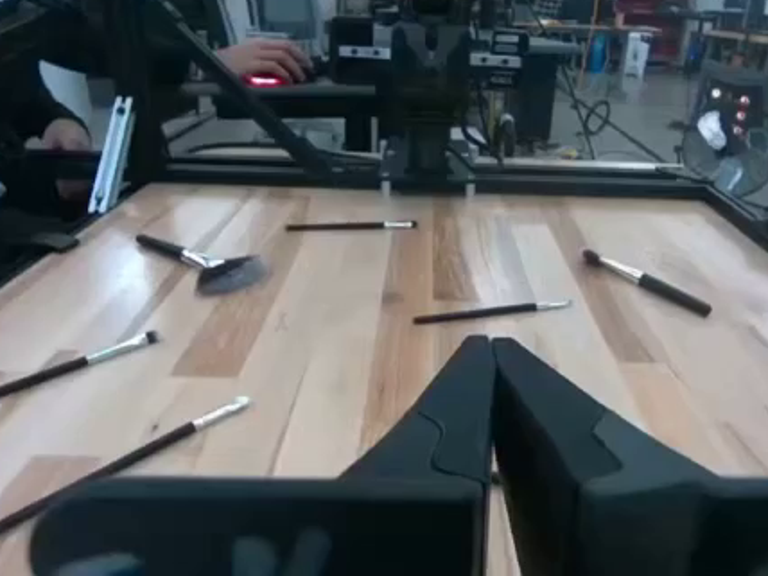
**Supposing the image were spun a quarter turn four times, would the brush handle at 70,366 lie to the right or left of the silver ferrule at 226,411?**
left

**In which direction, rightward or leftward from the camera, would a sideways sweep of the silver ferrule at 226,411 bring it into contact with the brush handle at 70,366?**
leftward

